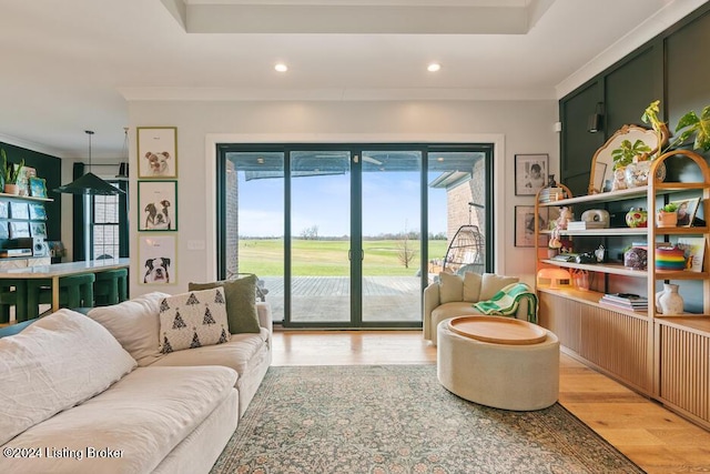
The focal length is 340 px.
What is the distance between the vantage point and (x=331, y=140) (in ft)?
13.6

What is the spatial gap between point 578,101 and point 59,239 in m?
8.99

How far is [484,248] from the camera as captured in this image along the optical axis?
4340 mm

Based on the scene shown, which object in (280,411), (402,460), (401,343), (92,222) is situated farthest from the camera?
(92,222)

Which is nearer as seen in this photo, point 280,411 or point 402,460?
point 402,460

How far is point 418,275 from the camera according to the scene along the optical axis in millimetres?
4344

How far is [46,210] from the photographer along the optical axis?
21.5 feet

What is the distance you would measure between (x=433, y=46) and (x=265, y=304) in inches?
109

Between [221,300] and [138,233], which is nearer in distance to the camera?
[221,300]

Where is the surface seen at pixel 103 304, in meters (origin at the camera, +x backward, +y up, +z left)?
(-4.63, -0.93, 3.44)

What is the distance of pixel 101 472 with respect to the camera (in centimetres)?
113

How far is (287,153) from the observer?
429cm

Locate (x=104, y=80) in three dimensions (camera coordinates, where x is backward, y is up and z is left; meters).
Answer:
(-3.70, 1.71, 2.74)

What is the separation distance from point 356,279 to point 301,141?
1841mm

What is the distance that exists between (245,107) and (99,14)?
161 cm

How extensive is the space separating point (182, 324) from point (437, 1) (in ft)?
10.6

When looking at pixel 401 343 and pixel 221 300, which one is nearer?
pixel 221 300

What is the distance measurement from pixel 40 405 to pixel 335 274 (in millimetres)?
3161

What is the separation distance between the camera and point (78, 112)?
15.3ft

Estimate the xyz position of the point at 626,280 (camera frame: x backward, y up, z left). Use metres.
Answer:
(-3.13, -0.40, -2.51)

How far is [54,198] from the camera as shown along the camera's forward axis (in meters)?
6.62

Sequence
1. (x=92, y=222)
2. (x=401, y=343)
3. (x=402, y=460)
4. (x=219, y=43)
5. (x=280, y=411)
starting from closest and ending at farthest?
(x=402, y=460), (x=280, y=411), (x=219, y=43), (x=401, y=343), (x=92, y=222)

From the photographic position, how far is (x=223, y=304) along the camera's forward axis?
2588 millimetres
